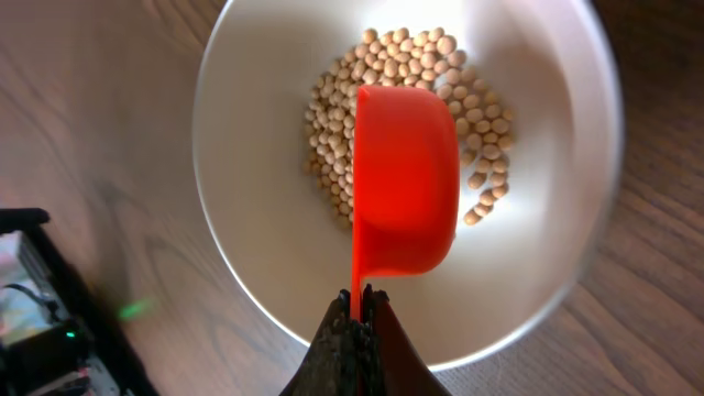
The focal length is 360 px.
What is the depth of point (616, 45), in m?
0.17
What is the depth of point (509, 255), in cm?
14.2
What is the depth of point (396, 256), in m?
0.10
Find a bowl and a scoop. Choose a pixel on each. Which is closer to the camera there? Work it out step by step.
Bowl: at (470, 306), depth: about 13.9 cm
Scoop: at (407, 157), depth: about 9.2 cm
Compare the depths: 9.2 < 13.9
Answer: scoop
